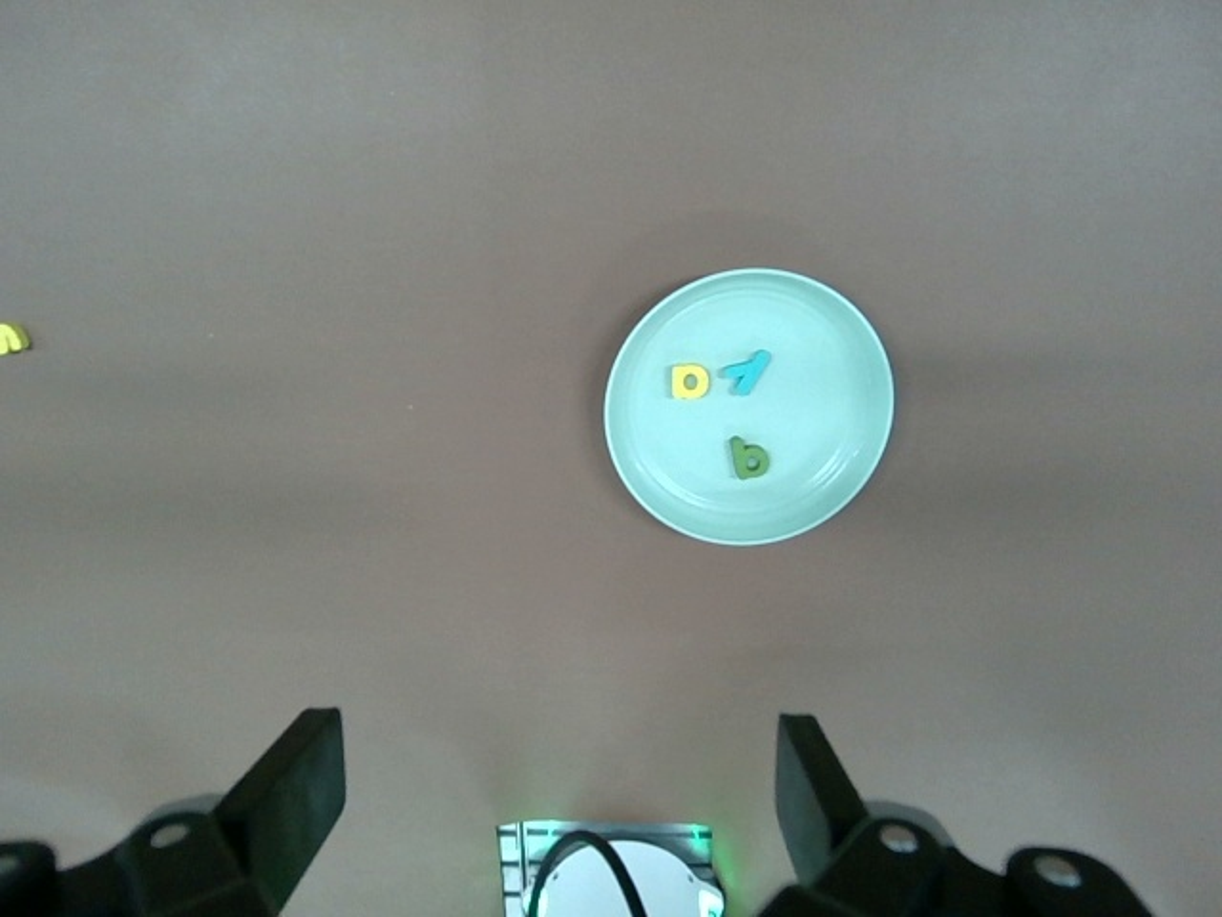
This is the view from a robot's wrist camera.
1. Edge to edge, how wide is the round pale mint-green shallow plate? A rough figure will do.
Approx. 20 cm
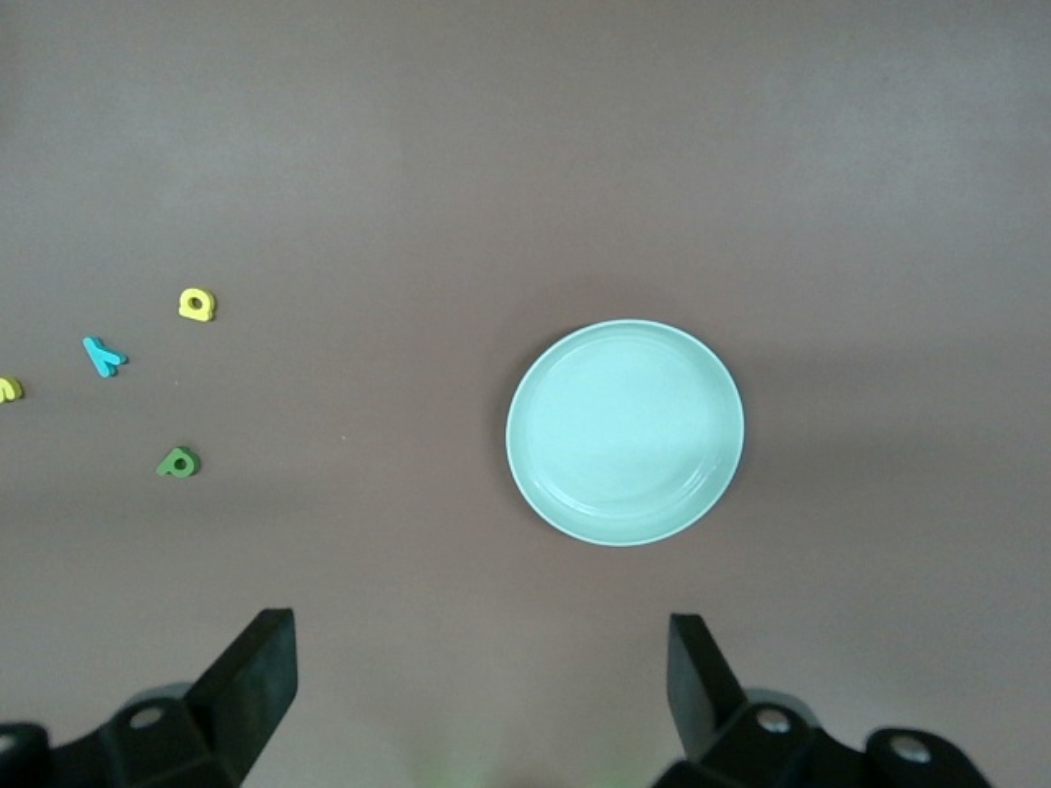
2. Edge to edge, how wide is the green plate? A rough figure will do.
Approx. 20 cm
